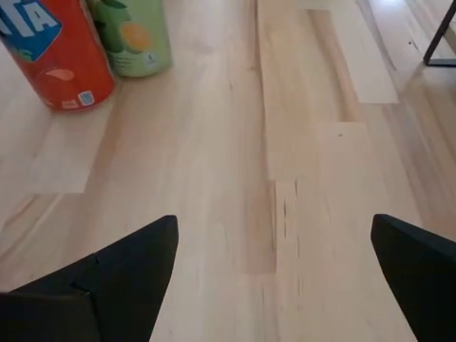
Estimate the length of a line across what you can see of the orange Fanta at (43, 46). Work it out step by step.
True size ≈ 6.3 cm
Opposite edges: (18, 64), (88, 17)
Size in pixels = √((88 − 18)² + (64 − 17)²) = 84 px
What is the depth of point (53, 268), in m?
0.196
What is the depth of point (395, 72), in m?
0.330
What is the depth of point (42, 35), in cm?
21.0
